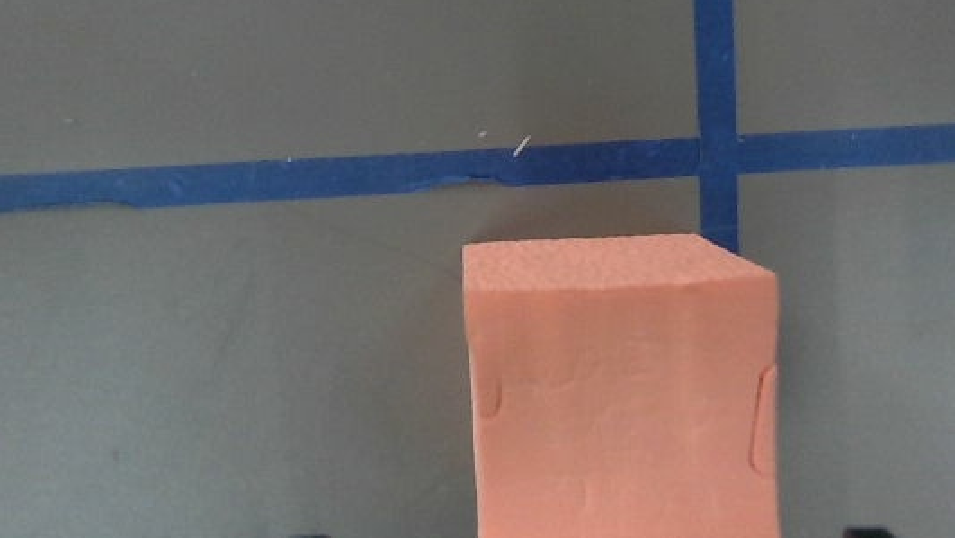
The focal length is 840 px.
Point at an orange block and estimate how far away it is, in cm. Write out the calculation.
Pixel: (621, 351)
Edges: (473, 424), (773, 410)
Size in pixels = √((773 − 473)² + (424 − 410)²) = 300 px
Real size ≈ 5.6 cm
Distance from the camera = focal length × real size ÷ size in pixels = 840 × 5.6 ÷ 300 = 15.7 cm
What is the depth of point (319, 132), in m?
0.20
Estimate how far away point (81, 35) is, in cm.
19.5
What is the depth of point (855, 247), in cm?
21.3
